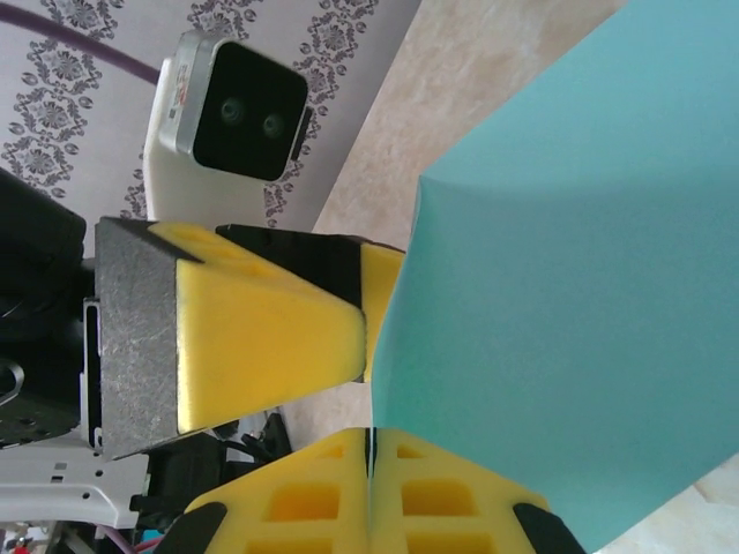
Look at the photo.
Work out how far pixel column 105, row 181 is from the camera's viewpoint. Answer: 58.1 centimeters
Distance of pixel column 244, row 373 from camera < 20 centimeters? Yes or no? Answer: yes
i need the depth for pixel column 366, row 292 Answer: 18.4 centimeters
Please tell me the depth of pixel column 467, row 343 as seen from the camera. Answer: 17.8 centimeters
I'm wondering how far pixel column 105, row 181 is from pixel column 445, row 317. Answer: 56.5 centimeters
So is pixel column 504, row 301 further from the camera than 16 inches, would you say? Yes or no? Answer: no
